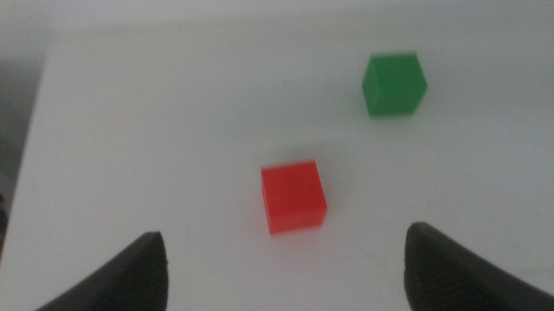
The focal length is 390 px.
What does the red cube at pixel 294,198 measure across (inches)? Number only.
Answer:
2.0
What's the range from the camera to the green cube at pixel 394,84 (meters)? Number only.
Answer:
0.406
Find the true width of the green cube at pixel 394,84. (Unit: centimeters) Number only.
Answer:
7.3
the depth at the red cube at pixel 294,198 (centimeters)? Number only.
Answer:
33.2
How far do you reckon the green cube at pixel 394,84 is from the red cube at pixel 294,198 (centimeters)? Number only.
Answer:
17.0
